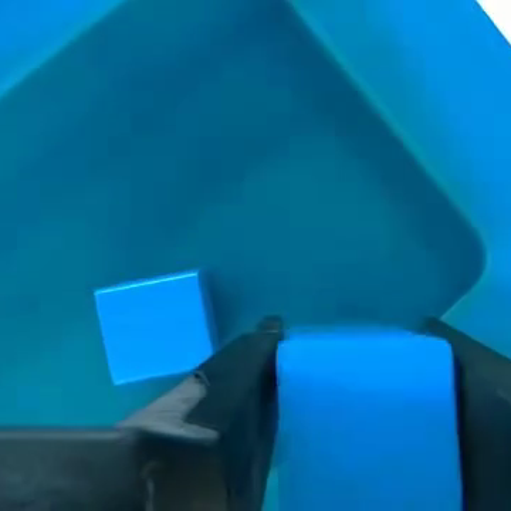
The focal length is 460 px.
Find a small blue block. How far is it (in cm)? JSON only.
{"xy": [152, 311], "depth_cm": 13.6}
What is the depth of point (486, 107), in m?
0.133
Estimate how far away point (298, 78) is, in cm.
17.4
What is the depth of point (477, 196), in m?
0.170
